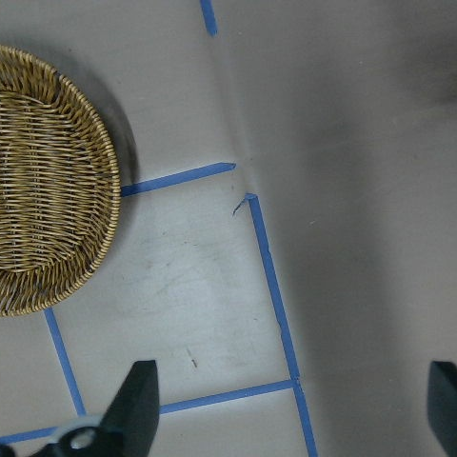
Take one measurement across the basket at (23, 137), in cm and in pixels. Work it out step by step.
Actual span ≈ 23.3 cm
Opposite edges: (29, 54), (29, 312)
Span in the image = 312 - 54 = 258 px
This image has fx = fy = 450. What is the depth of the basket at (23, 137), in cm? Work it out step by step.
Depth = focal length × actual span / span in the image = 450 × 23.3 / 258 = 40.6 cm
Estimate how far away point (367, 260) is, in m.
0.440
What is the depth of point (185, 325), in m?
0.460
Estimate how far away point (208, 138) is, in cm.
42.5
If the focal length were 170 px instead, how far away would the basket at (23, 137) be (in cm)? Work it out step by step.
Depth = focal length × actual span / span in the image = 170 × 23.3 / 258 = 15.4 cm
